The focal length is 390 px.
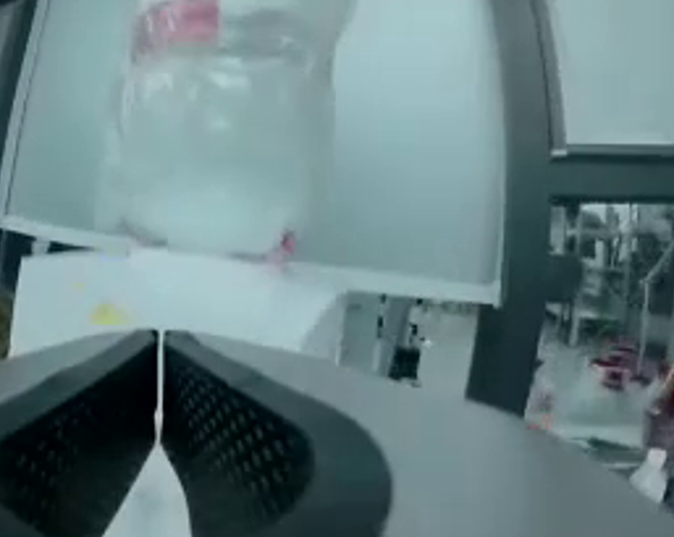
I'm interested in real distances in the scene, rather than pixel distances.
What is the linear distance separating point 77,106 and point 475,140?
4.017 ft

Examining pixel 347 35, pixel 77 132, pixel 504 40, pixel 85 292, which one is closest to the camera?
pixel 85 292

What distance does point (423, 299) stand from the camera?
3.242 ft

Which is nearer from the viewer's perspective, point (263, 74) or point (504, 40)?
point (263, 74)

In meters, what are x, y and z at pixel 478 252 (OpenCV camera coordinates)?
(0.307, -0.025, 0.931)

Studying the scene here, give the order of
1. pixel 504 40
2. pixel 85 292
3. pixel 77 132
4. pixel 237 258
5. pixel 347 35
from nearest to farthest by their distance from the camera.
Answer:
pixel 85 292
pixel 237 258
pixel 504 40
pixel 347 35
pixel 77 132

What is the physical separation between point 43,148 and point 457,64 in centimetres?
135.9

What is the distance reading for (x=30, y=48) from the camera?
1063 mm

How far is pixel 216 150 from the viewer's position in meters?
0.347

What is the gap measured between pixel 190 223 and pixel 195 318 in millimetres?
134

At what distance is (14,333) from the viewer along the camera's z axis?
33.2 cm

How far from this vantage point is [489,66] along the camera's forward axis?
875 mm

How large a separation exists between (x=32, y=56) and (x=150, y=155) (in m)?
1.397

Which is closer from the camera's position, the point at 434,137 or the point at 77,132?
the point at 434,137

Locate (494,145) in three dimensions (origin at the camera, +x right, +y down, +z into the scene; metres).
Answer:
(0.357, -0.248, 0.896)

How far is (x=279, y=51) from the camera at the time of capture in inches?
13.22

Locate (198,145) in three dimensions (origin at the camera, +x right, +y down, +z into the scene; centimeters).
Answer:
(-12.4, -11.2, 34.2)

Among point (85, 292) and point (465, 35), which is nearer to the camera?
point (85, 292)

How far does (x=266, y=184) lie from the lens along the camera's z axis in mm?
383

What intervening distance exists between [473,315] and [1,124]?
1663 millimetres

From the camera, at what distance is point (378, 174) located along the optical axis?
94.7cm

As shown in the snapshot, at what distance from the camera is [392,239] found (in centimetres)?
96.0

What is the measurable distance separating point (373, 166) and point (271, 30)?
63.3 cm
